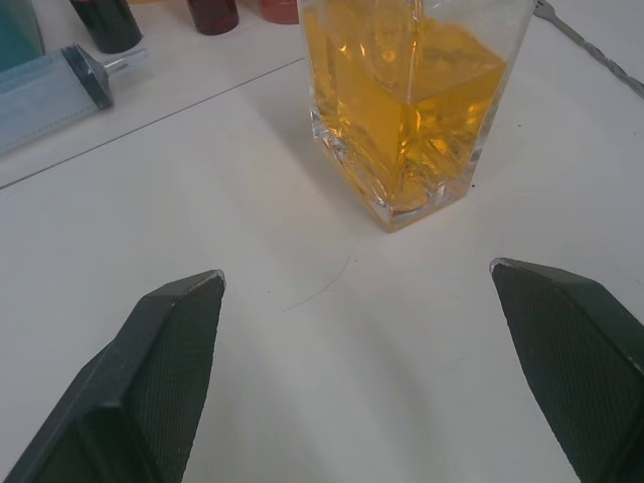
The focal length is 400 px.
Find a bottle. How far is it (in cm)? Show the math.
Position in the image: (215, 17)
Edge pixels: (192, 17), (237, 17)
Size in pixels = 237 − 192 = 45 px
Actual size ≈ 3.5 cm
Distance = focal length × actual size / size in pixels = 400 × 3.5 / 45 = 31.1 cm
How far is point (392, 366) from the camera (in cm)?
16.3
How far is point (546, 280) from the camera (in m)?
0.078
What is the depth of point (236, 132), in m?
0.256
